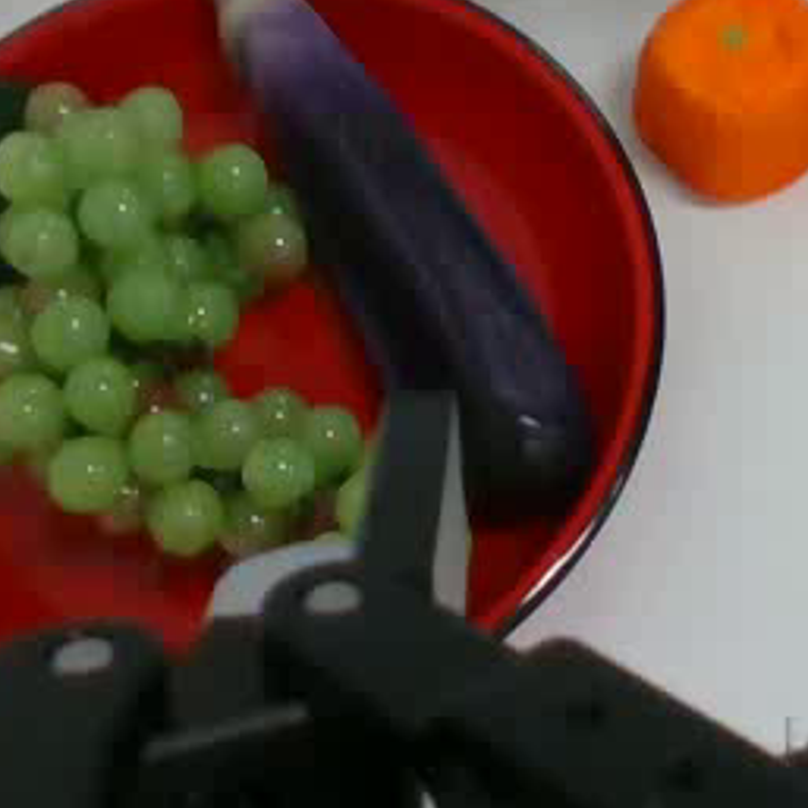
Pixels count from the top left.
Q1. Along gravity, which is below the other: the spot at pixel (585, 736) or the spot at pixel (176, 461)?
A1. the spot at pixel (176, 461)

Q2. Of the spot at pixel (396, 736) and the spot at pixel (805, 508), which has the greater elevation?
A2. the spot at pixel (396, 736)

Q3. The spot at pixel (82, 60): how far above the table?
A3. 2.6 centimeters

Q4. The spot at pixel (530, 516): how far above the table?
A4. 2.2 centimeters

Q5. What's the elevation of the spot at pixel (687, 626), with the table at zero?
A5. 0.0 centimeters

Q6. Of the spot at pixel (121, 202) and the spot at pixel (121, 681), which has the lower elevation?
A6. the spot at pixel (121, 202)

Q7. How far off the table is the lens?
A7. 52.2 centimeters

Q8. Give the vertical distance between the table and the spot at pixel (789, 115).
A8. 4.3 centimeters

